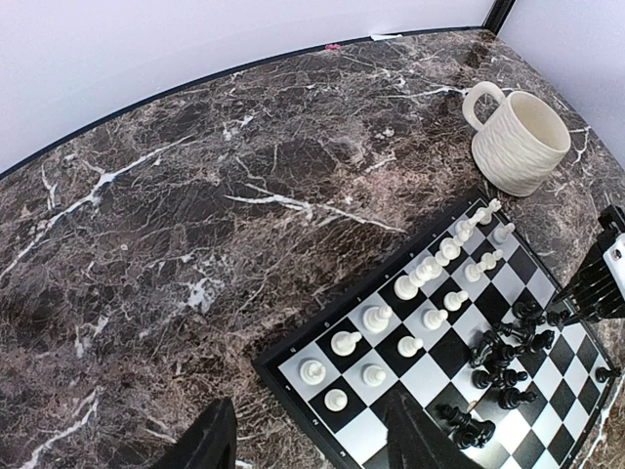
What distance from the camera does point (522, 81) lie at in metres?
0.47

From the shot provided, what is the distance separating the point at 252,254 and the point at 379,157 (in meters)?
0.17

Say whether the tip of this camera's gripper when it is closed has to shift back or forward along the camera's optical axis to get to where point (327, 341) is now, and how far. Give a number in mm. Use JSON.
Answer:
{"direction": "forward", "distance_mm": 146}

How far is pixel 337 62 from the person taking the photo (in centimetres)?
41.2

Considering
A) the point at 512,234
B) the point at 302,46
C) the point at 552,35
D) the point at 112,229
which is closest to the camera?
the point at 112,229

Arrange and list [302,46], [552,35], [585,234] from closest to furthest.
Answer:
[585,234], [302,46], [552,35]

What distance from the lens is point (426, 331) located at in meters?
0.25

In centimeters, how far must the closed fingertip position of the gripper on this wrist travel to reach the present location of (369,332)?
15.9

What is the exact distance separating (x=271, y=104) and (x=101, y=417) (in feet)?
1.17

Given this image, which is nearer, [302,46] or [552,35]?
[302,46]

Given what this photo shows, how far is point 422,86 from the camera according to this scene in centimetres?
41.0

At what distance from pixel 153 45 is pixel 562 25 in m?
0.74

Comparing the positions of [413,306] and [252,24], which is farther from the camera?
[252,24]

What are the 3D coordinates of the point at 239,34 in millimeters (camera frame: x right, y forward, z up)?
(-82, 372, 257)

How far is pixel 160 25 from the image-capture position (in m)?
0.30

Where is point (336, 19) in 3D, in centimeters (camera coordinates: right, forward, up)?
(4.8, 42.3, 31.9)

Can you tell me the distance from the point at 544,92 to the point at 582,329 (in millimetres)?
447

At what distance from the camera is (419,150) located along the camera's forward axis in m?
0.35

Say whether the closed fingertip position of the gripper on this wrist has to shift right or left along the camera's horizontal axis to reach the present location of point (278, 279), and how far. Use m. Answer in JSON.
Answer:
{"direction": "left", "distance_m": 0.023}

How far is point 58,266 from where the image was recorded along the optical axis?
10.01 inches

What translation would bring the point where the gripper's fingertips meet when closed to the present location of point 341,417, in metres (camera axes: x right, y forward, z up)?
(0.024, 0.122, -0.076)

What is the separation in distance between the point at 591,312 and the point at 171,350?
299mm

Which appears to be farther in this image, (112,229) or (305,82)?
(305,82)

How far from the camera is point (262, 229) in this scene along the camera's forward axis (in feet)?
0.96

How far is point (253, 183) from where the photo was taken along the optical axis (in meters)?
0.31

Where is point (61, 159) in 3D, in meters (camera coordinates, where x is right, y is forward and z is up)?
(-0.275, 0.304, 0.086)

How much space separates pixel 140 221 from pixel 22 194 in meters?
0.17
